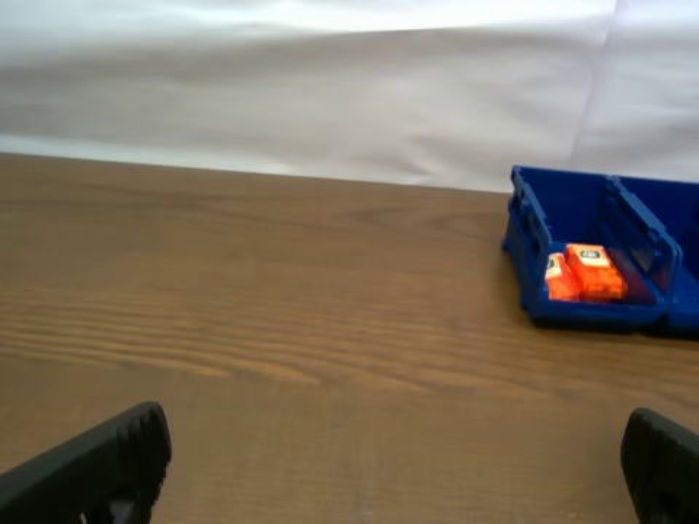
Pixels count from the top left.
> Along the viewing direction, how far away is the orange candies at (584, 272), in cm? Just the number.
38.5
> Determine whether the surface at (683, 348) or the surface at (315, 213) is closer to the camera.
surface at (683, 348)
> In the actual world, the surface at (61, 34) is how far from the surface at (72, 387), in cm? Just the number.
46.1
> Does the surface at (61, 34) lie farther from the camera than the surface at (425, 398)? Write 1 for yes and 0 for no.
1
